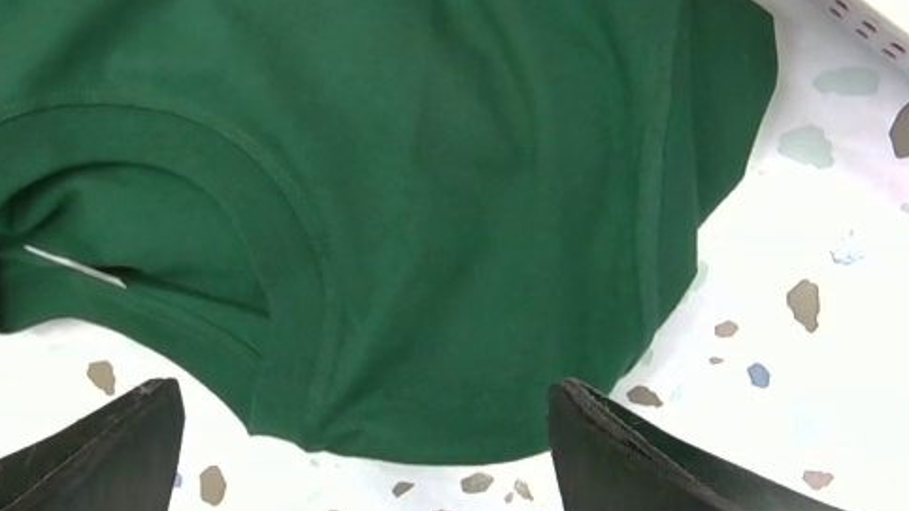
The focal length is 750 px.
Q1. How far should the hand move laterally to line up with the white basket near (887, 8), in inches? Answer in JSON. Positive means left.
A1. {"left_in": -5.4}

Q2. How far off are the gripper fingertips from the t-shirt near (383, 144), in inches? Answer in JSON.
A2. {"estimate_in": 5.6}

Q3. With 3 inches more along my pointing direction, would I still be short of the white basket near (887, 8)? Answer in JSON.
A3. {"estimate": true}

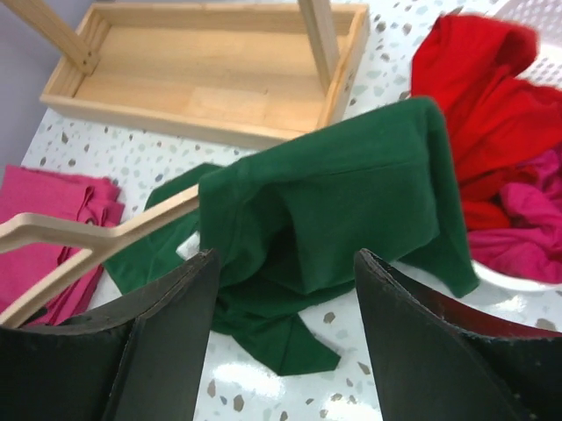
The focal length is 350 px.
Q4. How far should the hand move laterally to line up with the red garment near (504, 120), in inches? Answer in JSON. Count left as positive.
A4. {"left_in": -8.1}

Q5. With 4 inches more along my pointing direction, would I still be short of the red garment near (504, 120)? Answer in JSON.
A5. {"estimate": true}

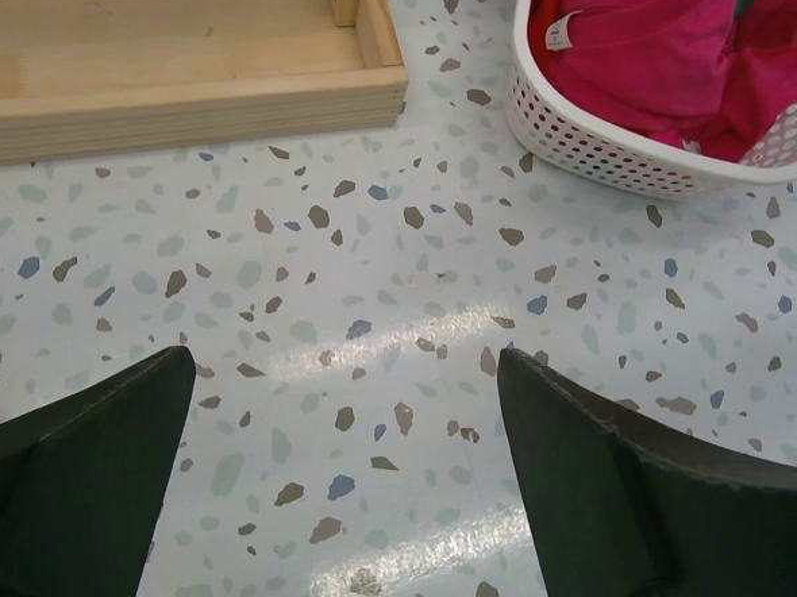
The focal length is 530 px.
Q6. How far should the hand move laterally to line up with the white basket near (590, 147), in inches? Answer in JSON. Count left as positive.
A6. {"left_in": -6.5}

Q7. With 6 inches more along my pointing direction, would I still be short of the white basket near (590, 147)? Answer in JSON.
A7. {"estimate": true}

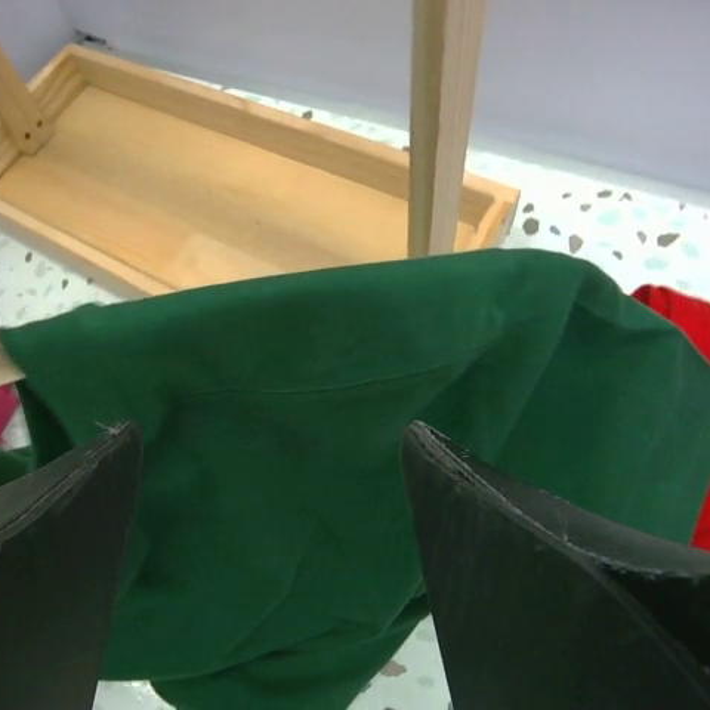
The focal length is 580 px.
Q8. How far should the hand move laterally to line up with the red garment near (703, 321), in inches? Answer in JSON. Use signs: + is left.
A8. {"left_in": -9.2}

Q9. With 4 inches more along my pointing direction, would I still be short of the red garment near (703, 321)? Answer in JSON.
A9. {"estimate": true}

